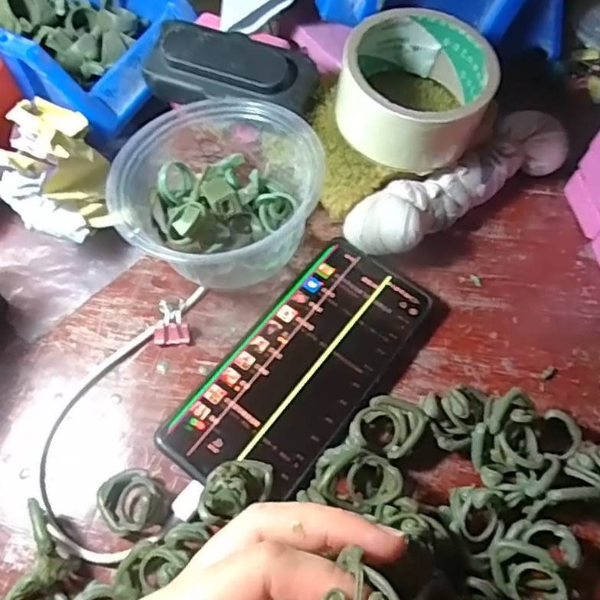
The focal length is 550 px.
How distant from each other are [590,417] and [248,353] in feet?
0.627

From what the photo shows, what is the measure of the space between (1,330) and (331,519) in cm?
22.8

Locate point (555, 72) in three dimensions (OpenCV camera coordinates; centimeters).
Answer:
(19.1, -17.0, 41.2)

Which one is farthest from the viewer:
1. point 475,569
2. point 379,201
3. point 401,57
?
point 401,57

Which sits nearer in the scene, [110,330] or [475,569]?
[475,569]

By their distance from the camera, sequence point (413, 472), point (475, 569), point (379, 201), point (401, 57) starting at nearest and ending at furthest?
point (475, 569) → point (413, 472) → point (379, 201) → point (401, 57)

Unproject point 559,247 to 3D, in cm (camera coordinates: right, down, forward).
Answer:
(16.7, -3.4, 35.3)

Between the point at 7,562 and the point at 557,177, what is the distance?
39.9cm

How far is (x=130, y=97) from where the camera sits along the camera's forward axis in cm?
36.5

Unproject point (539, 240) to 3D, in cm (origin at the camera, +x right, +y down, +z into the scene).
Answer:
(15.5, -3.8, 35.6)

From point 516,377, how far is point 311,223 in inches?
6.13

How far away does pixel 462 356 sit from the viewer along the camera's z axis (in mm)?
318

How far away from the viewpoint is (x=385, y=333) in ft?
1.022

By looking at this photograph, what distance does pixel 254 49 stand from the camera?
1.100 feet

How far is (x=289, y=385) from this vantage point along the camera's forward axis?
0.978ft

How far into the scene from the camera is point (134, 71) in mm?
370

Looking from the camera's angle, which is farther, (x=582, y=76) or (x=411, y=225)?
(x=582, y=76)

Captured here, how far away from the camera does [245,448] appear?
0.281 meters

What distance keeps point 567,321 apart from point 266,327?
0.585 ft

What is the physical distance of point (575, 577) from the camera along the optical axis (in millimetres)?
266

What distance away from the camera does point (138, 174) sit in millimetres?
314

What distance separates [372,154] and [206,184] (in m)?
0.101

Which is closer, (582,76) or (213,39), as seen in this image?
(213,39)
